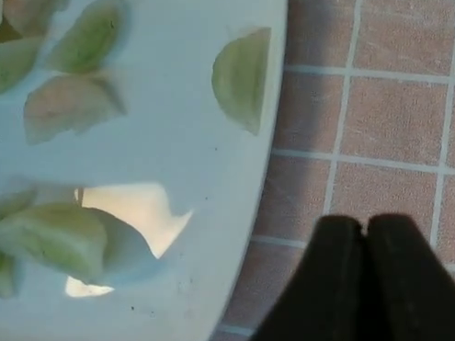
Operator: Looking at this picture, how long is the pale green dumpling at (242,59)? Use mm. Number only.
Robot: 40
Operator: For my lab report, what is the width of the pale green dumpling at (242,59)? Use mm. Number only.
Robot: 23
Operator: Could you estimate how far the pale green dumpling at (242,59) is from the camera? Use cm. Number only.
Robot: 38.0
